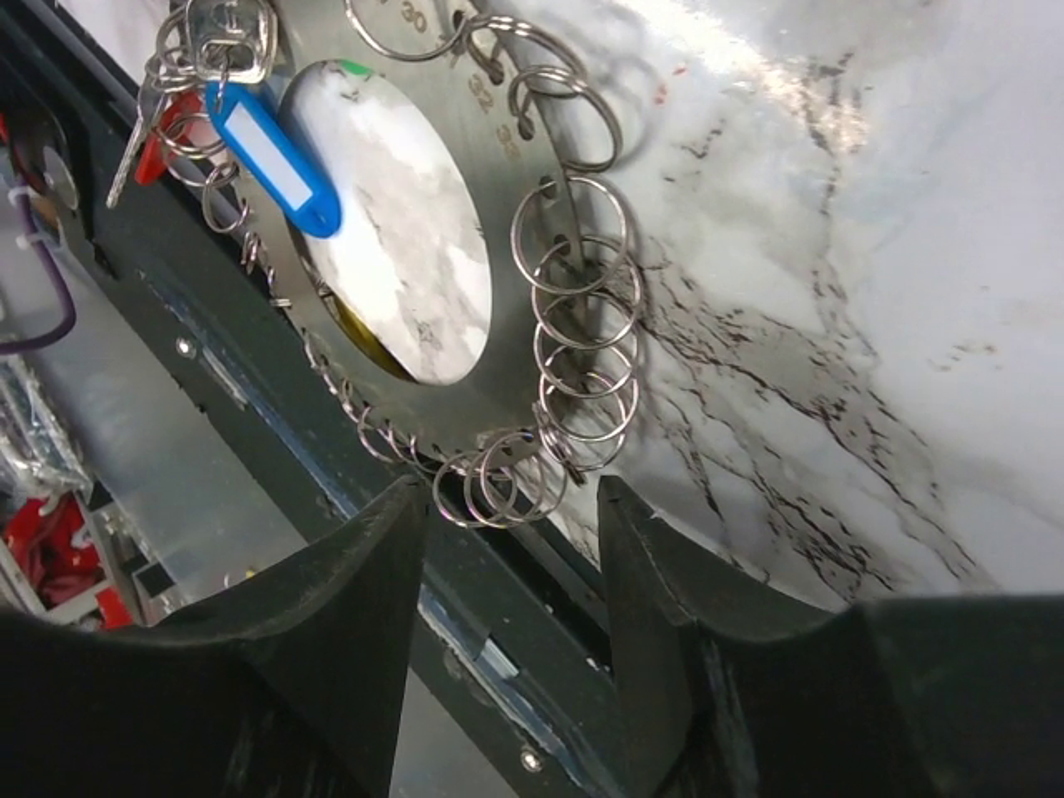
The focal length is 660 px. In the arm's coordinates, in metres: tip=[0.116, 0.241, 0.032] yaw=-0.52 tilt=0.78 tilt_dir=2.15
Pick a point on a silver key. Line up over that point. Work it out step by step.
Silver key: pixel (230, 34)
Going straight down, the gripper lands at: (565, 449)
Error right in the image ≈ -0.093 m
Error up in the image ≈ 0.090 m
Image right, in the arm's axes = (cos(yaw), sin(yaw)) = (cos(-0.52), sin(-0.52)) = (0.868, -0.497)
Image up, in the arm's axes = (-sin(yaw), cos(yaw)) = (0.497, 0.868)
Move = error right × image right + error up × image up = -0.093 × (0.868, -0.497) + 0.090 × (0.497, 0.868) = (-0.036, 0.124) m
Goal = tip + move = (0.116, 0.241) + (-0.036, 0.124) = (0.080, 0.365) m
Length of the move = √((-0.036)² + 0.124²) = 0.129 m
Lined up before the move (within 0.02 m)? 0.129 ≥ 0.02, so no
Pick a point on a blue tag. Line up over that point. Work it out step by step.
Blue tag: pixel (245, 123)
Going straight down, the gripper lands at: (565, 449)
Error right in the image ≈ -0.102 m
Error up in the image ≈ 0.069 m
Image right, in the arm's axes = (cos(yaw), sin(yaw)) = (cos(-0.52), sin(-0.52)) = (0.868, -0.497)
Image up, in the arm's axes = (-sin(yaw), cos(yaw)) = (0.497, 0.868)
Move = error right × image right + error up × image up = -0.102 × (0.868, -0.497) + 0.069 × (0.497, 0.868) = (-0.054, 0.111) m
Goal = tip + move = (0.116, 0.241) + (-0.054, 0.111) = (0.062, 0.352) m
Length of the move = √((-0.054)² + 0.111²) = 0.123 m
Lined up before the move (within 0.02 m)? 0.123 ≥ 0.02, so no
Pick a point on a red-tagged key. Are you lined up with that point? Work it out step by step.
Red-tagged key: pixel (175, 112)
Going straight down, the gripper lands at: (565, 449)
Error right in the image ≈ -0.137 m
Error up in the image ≈ 0.069 m
Image right, in the arm's axes = (cos(yaw), sin(yaw)) = (cos(-0.52), sin(-0.52)) = (0.868, -0.497)
Image up, in the arm's axes = (-sin(yaw), cos(yaw)) = (0.497, 0.868)
Move = error right × image right + error up × image up = -0.137 × (0.868, -0.497) + 0.069 × (0.497, 0.868) = (-0.085, 0.128) m
Goal = tip + move = (0.116, 0.241) + (-0.085, 0.128) = (0.031, 0.369) m
Length of the move = √((-0.085)² + 0.128²) = 0.154 m
Lined up (within 0.02 m)? 0.154 ≥ 0.02, so no
